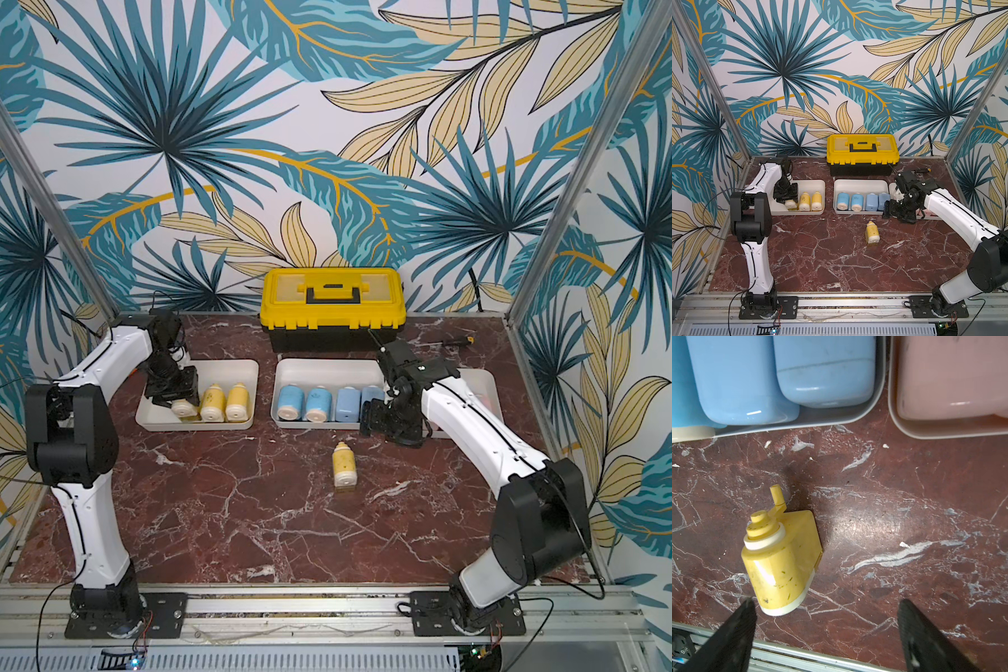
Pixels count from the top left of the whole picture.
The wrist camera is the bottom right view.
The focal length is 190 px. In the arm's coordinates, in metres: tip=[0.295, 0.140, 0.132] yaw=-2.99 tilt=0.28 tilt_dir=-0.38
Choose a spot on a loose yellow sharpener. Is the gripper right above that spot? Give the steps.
Loose yellow sharpener: at (780, 557)
Going straight down, the gripper lands at: (854, 514)
Offset right in the image ≈ -0.051 m
Offset up in the image ≈ -0.011 m
Image right, in the arm's axes = (cos(yaw), sin(yaw)) = (cos(-2.99), sin(-2.99)) = (-0.989, -0.151)
Image up, in the arm's axes = (-sin(yaw), cos(yaw)) = (0.151, -0.989)
Move = offset right * image right + offset up * image up = -0.051 * (-0.989, -0.151) + (-0.011) * (0.151, -0.989) = (0.049, 0.019) m
Target = tip + move = (0.295, 0.140) + (0.049, 0.019) = (0.344, 0.159) m
Distance to move = sqrt(0.049^2 + 0.019^2) = 0.053 m
Lined up (within 0.02 m)? 0.053 >= 0.02, so no
